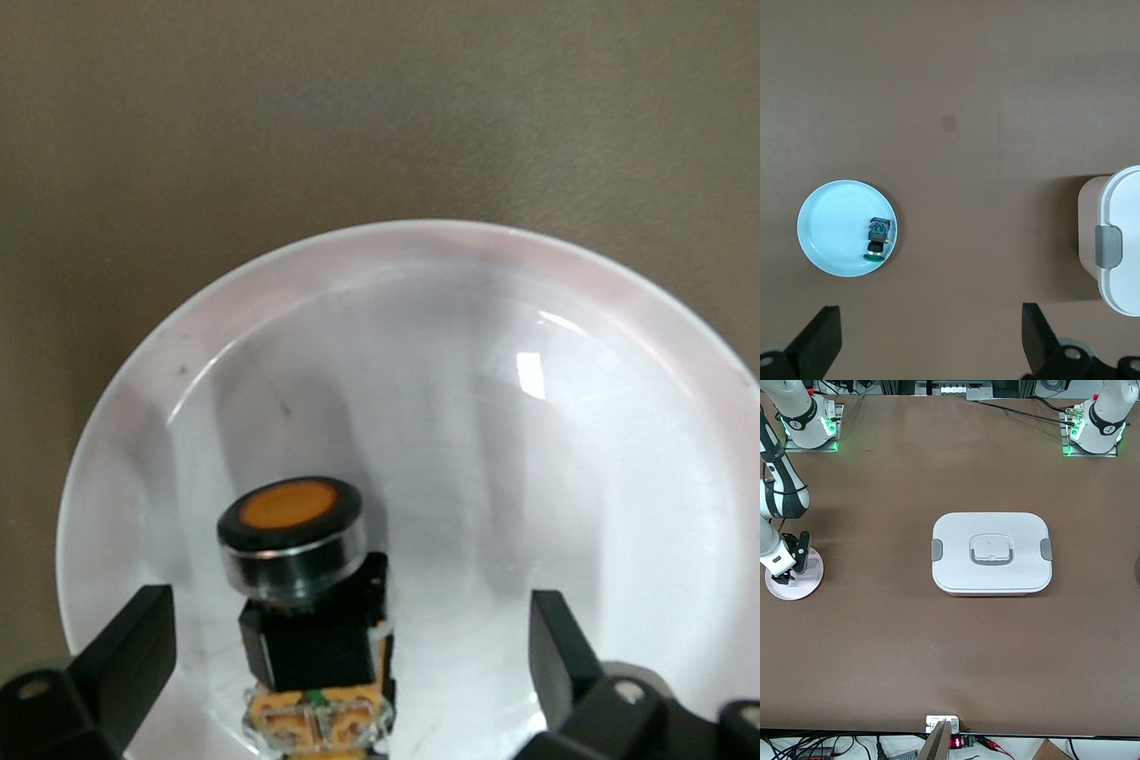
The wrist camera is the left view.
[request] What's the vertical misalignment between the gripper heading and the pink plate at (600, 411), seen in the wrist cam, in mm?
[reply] Up: 54 millimetres.
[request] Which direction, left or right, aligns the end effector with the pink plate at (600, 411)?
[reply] Right.
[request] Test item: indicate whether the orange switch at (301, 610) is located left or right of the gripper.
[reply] Left.
